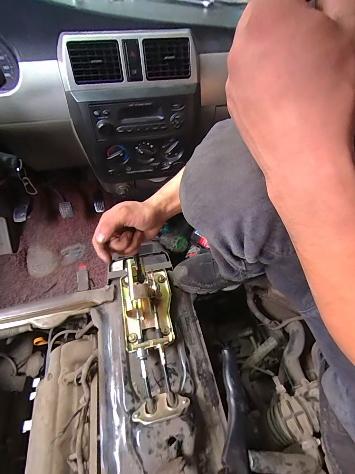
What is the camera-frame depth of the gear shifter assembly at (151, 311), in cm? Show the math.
Edges: (128, 258), (136, 351)
Actual size parallel to the image plane ~ 21.3 cm
Size in pixels = sqrt((136 - 128)**2 + (351 - 258)**2) = 93 px
Focal length ~ 240 px
Distance from the camera = focal length * actual size / size in pixels = 240 * 21.3 / 93 = 55.0 cm
